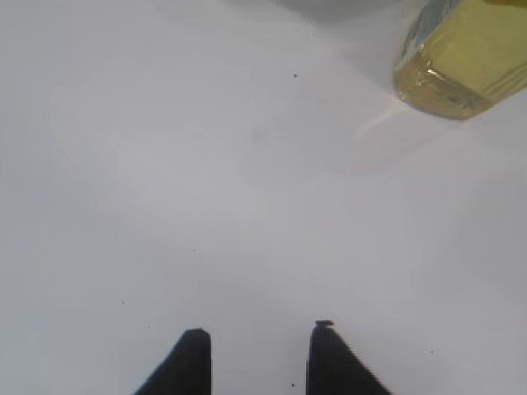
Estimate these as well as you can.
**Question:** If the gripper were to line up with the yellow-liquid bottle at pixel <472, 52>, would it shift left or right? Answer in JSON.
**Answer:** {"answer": "right"}

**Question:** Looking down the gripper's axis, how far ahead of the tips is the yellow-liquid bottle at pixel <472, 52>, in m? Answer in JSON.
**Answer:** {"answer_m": 0.16}

